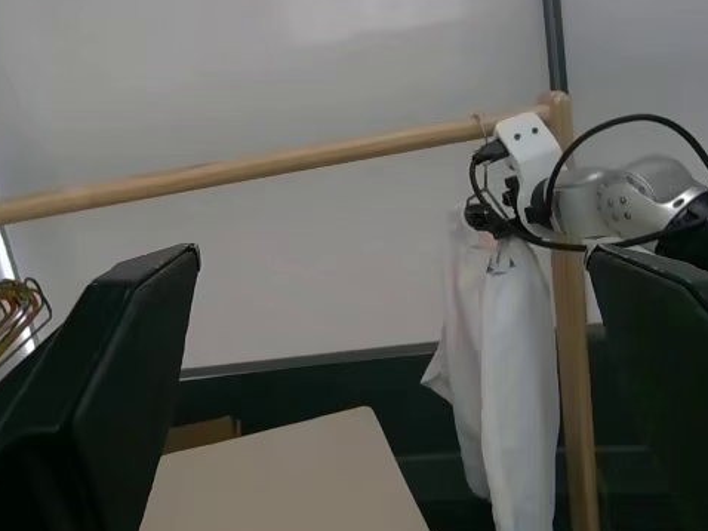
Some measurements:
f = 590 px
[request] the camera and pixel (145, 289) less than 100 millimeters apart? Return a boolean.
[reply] true
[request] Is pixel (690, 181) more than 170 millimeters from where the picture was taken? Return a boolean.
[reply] true
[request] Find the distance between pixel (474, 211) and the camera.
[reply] 557 millimeters
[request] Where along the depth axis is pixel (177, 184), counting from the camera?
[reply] 625 millimeters
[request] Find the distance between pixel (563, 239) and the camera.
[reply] 498 millimeters
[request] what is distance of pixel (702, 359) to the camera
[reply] 77 millimeters
